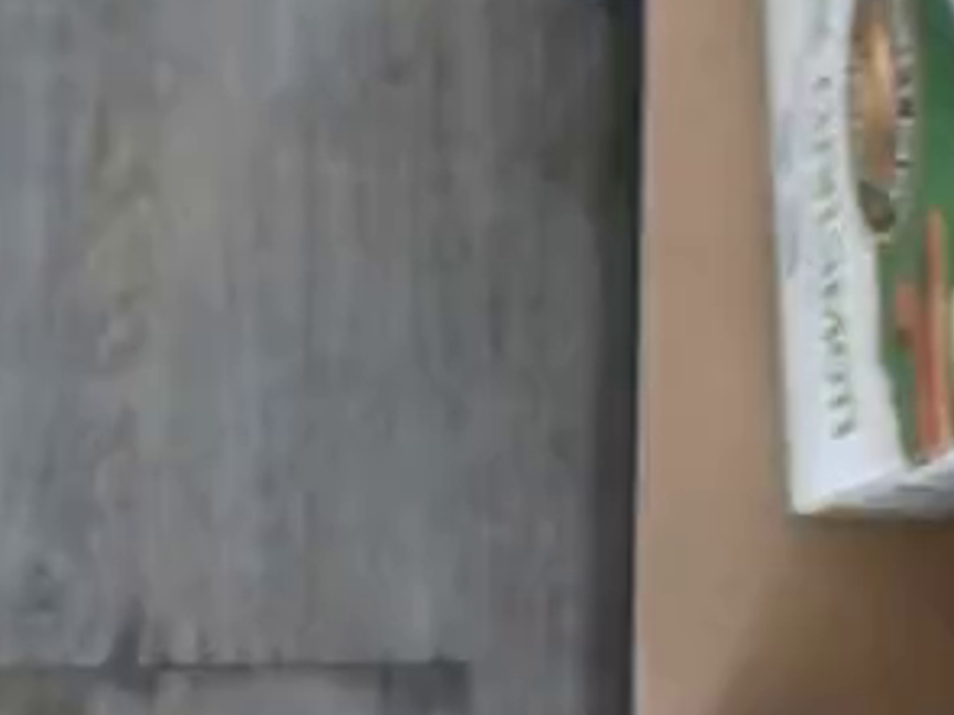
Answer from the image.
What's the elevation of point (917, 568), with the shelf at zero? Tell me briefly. Measured up from the shelf, point (917, 568) is at 0 millimetres.
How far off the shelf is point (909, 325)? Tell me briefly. Point (909, 325) is 90 millimetres above the shelf.
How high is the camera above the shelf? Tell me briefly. The lens's height over the shelf is 391 millimetres.
